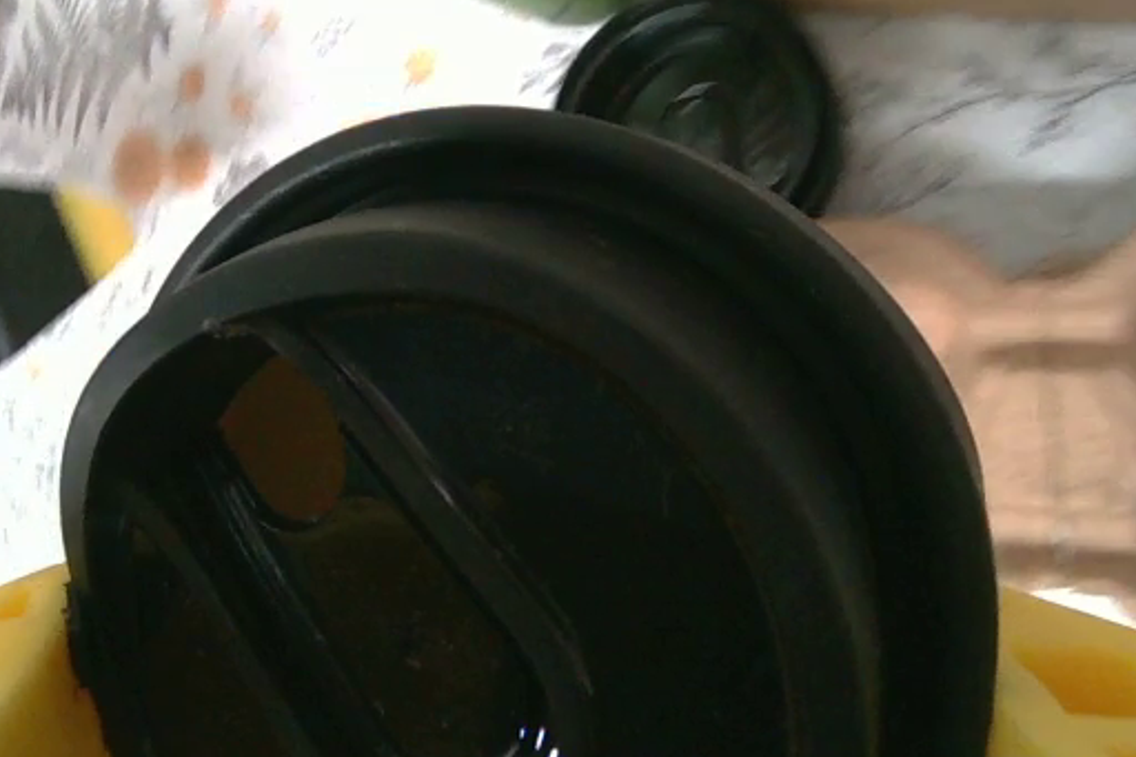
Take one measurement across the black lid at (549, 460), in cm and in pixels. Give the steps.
Real size ≈ 7.6 cm
Endpoints: (65, 460), (975, 460)
Size in pixels = 975 − 65 = 910 px
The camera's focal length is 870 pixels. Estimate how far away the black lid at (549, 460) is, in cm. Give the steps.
Depth = focal length × real size ÷ size in pixels = 870 × 7.6 ÷ 910 = 7.3 cm
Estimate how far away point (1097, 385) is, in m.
0.195
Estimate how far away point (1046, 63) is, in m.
0.237
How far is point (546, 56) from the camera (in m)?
0.320
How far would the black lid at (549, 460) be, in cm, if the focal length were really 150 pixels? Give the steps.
Depth = focal length × real size ÷ size in pixels = 150 × 7.6 ÷ 910 = 1.3 cm
